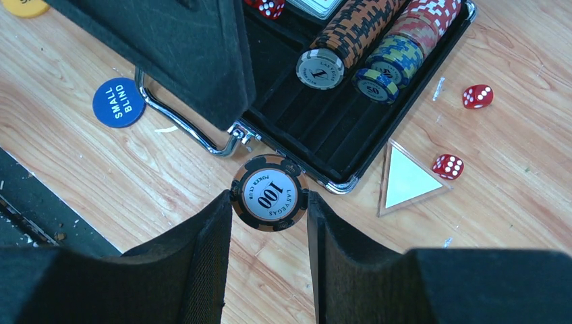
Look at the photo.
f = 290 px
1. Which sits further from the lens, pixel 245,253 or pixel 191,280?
pixel 245,253
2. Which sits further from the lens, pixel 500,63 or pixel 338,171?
pixel 500,63
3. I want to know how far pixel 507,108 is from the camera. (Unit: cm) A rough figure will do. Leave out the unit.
27
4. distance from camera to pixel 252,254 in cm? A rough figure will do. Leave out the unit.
25
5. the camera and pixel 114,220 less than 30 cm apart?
yep
